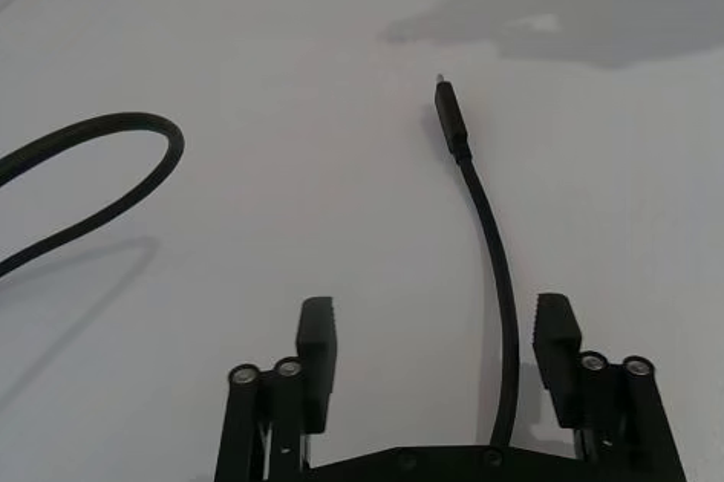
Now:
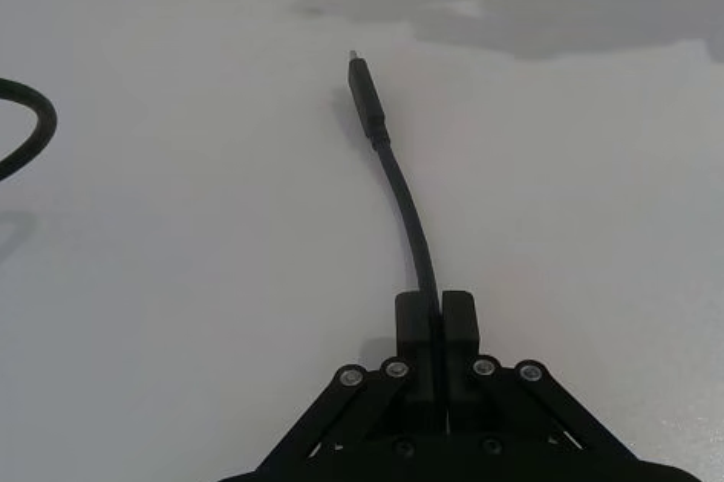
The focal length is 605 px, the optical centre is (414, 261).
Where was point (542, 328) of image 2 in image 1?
[642, 321]
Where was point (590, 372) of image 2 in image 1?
[690, 360]
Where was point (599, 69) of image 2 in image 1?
[676, 74]
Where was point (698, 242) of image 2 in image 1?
out of view
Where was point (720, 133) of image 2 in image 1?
out of view
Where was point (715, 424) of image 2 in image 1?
out of view
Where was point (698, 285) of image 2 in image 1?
out of view
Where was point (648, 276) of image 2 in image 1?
out of view
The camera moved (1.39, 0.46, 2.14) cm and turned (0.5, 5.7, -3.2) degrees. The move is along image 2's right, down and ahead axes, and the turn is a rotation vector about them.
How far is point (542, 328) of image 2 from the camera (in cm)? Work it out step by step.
Match in image 1: (642, 321)
Lens distortion: small
Corrected for the turn = (642, 321) rotated by (-0.5, -5.7, 3.2) degrees = (572, 335)
Disparity in x = 572 - 542 = 30 px
Pixels from centre = 572 - 414 = 158 px
Depth = (focal length * move right - pixels from centre * move ahead) / disparity = (605 * 1.39 - 158 * 2.14) / 30 = (840.95 - 338.12) / 30 = 502.83 / 30 = 16.8 cm
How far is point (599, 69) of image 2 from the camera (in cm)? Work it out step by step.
Match in image 1: (676, 74)
Lens distortion: small
Corrected for the turn = (676, 74) rotated by (-0.5, -5.7, 3.2) degrees = (616, 99)
Disparity in y = 99 - 69 = 30 px
Pixels from centre = 99 - 261 = -162 px
Depth = (focal length * move down - pixels from centre * move ahead) / disparity = (605 * 0.46 - (-162) * 2.14) / 30 = (278.3 - (-346.68)) / 30 = 624.98 / 30 = 20.8 cm
